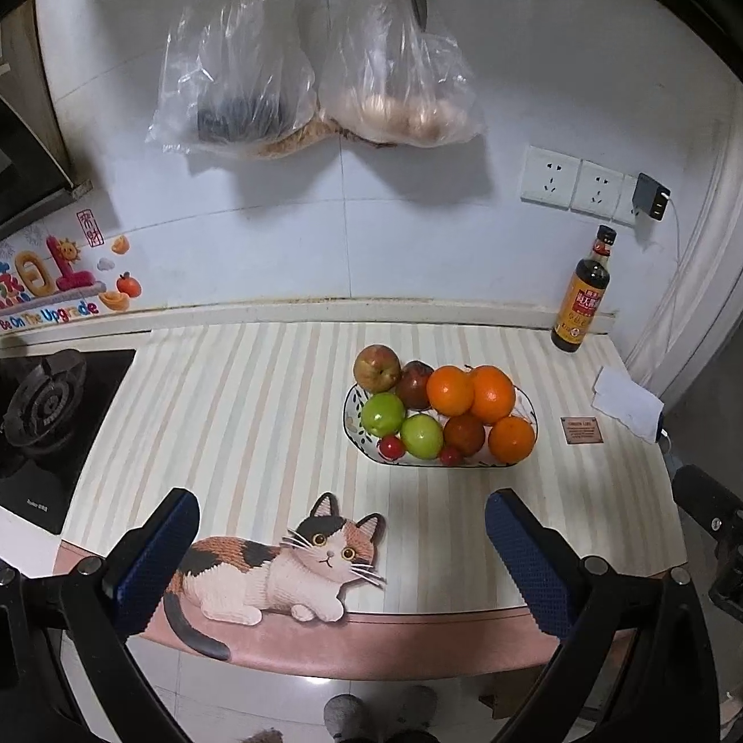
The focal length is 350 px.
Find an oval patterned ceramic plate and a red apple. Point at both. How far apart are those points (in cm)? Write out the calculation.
Oval patterned ceramic plate: pixel (367, 439), depth ≈ 46.3 cm
Red apple: pixel (377, 370), depth ≈ 45.1 cm
Difference across the image ≈ 9.3 cm
Depth difference = 46.3 - 45.1 = 1.2 cm
Distance = sqrt(difference across the image^2 + depth difference^2) = sqrt(9.3^2 + 1.2^2) = 9.4 cm
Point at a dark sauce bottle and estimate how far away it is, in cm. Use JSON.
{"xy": [590, 279], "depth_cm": 43.7}
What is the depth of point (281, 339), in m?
0.61
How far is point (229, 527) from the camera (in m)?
0.41
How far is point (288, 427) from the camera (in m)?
0.50
